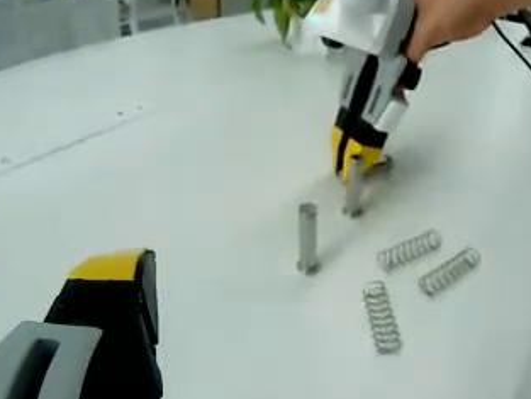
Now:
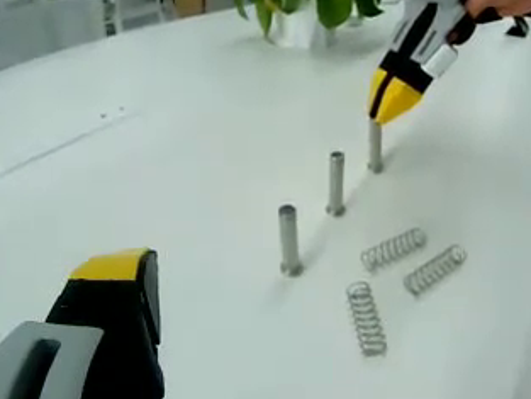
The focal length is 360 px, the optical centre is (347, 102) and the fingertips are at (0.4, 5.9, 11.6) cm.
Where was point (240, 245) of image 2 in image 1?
[254, 243]
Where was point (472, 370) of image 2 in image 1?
[483, 370]
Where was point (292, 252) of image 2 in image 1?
[310, 250]
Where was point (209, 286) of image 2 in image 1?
[222, 282]
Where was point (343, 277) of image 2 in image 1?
[359, 276]
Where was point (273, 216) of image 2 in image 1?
[291, 214]
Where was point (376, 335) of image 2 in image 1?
[391, 333]
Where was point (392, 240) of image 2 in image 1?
[408, 241]
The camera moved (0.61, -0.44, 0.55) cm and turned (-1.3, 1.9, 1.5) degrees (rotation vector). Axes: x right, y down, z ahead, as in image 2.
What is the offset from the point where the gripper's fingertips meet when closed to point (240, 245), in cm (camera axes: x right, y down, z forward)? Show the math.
Same point in image 1: (254, 243)
Lens distortion: too large to triangulate
Depth by eye: about 25.9 cm
Right of the camera: about -8.5 cm
Down from the camera: about 11.3 cm
Offset = (right, down, depth) - fingertips = (-8.5, 11.3, 25.9) - (0.4, 5.9, 11.6) = (-8.9, 5.4, 14.3) cm
Would closing now pinch that exact spot? no
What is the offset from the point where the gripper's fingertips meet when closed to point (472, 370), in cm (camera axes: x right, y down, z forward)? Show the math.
Same point in image 1: (483, 370)
Lens distortion: noticeable, but triangulation still works here
With the camera's turn undone = (483, 370) rotated by (1.3, -1.9, -1.5) degrees = (474, 351)
Disparity in y = 351 - 370 = -19 px
Pixels from centre = 351 - 102 = 249 px
Depth = (focal length * move down - pixels from centre * move ahead) / disparity = (360 * (-0.44) - 249 * 0.55) / (-19) = (-158.4 - 136.95) / (-19) = -295.35 / (-19) = 15.5 cm
Right of the camera: about 7.2 cm
Down from the camera: about 15.5 cm
Offset = (right, down, depth) - fingertips = (7.2, 15.5, 15.5) - (0.4, 5.9, 11.6) = (6.8, 9.6, 3.9) cm
Would closing now pinch that exact spot? no
